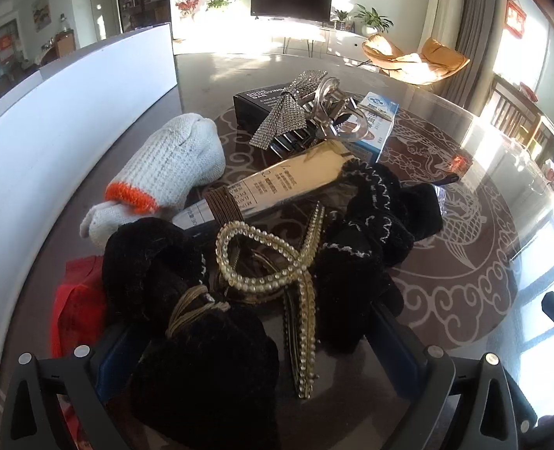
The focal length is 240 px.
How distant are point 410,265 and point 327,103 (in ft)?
0.400

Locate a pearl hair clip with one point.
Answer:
(263, 268)

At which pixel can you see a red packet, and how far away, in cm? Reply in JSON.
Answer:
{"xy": [73, 303], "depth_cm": 7.4}

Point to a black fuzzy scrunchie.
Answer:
(205, 369)

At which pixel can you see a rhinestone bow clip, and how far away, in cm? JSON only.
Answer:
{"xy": [283, 112], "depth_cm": 14.8}

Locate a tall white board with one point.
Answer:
[30, 163]

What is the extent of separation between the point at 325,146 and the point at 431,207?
0.070 meters

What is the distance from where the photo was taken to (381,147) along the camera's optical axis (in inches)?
6.68

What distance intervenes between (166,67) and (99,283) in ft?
0.981

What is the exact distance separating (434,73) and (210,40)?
8.151ft

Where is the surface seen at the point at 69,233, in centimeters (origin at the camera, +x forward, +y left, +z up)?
(12.9, 15.1, -0.5)

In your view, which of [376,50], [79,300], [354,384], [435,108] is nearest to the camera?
[79,300]

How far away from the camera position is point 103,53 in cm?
13.1

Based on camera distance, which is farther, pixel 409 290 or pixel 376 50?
pixel 376 50

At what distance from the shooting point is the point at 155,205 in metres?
0.115

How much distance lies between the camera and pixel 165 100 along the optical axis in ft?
0.858

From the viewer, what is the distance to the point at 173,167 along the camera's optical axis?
124mm

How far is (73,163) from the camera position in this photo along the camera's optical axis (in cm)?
14.3

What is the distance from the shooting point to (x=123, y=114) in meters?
0.198

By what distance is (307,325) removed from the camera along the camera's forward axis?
89 mm

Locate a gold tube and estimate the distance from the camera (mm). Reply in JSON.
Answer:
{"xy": [283, 182], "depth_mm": 127}

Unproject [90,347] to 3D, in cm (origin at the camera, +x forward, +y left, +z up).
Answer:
(5.8, 6.5, -4.4)

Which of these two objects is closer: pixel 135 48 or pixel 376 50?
pixel 135 48
